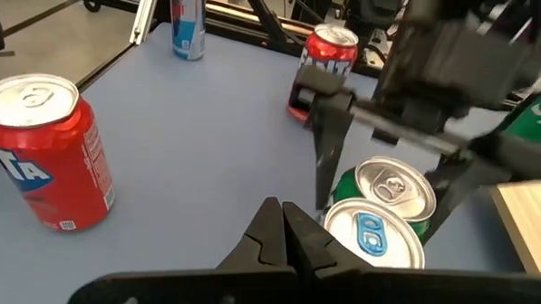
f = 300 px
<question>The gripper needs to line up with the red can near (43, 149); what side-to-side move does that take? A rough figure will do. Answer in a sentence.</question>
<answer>It comes to 0.14 m to the left.</answer>
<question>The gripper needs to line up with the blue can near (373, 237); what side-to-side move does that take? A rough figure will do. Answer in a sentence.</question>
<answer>It comes to 0.05 m to the right.</answer>
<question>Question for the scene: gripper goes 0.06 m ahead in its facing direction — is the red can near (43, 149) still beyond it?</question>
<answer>Yes.</answer>
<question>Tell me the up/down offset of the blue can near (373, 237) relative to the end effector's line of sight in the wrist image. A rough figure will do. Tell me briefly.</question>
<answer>A correction of 0.03 m down.</answer>
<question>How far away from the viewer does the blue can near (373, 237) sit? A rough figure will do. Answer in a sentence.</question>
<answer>It's about 0.15 m away.</answer>
